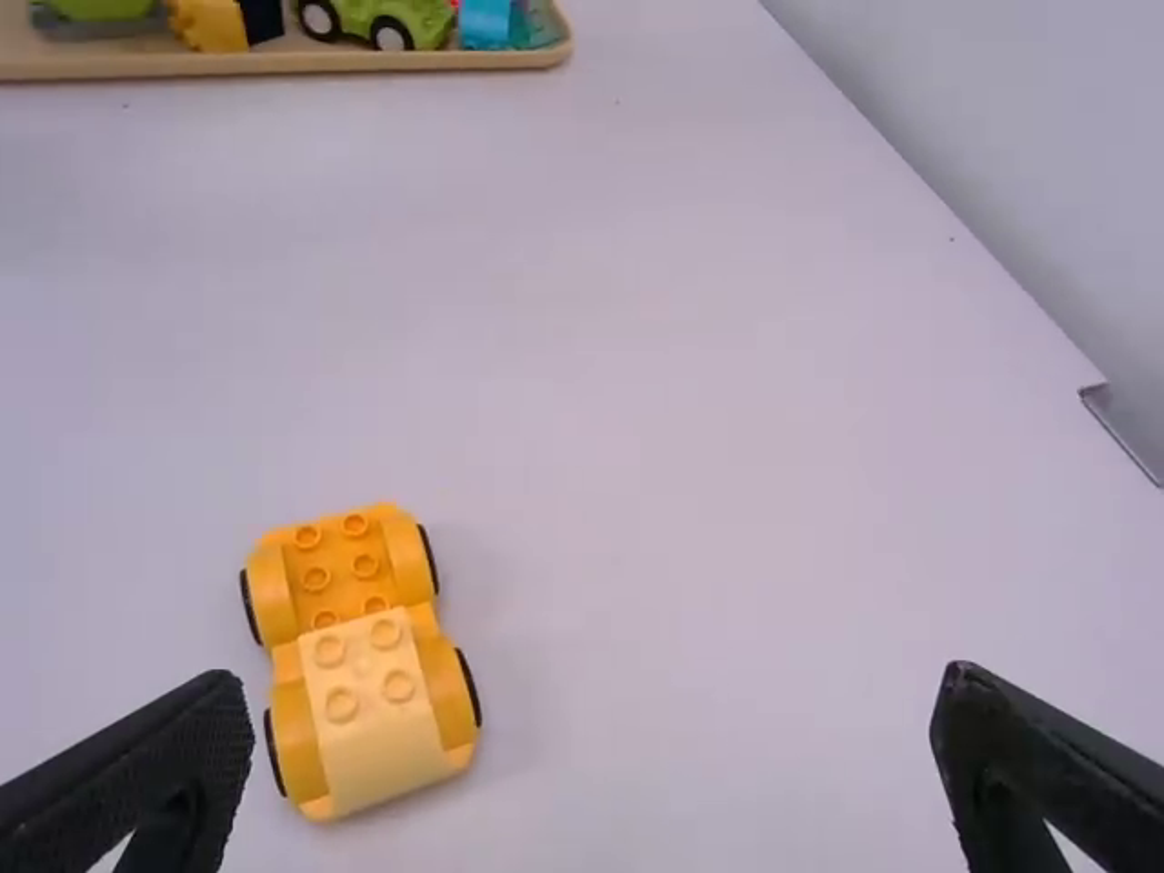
**Question:** How broad is the studded yellow block at column 373, row 717?
**Answer:** 59 mm

